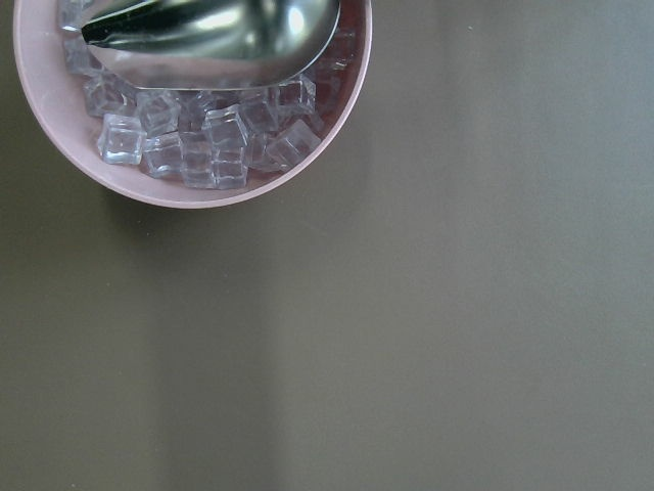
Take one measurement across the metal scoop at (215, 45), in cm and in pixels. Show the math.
Actual span ≈ 13.8 cm
Edges: (89, 45), (326, 45)
Span in pixels = 326 − 89 = 237 px
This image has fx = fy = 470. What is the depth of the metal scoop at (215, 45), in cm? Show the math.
Depth = focal length × actual span / span in pixels = 470 × 13.8 / 237 = 27.4 cm
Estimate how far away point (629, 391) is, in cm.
35.5
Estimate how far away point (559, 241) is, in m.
0.354
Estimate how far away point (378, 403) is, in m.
0.358
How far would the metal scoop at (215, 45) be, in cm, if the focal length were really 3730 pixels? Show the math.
Depth = focal length × actual span / span in pixels = 3730 × 13.8 / 237 = 217.2 cm
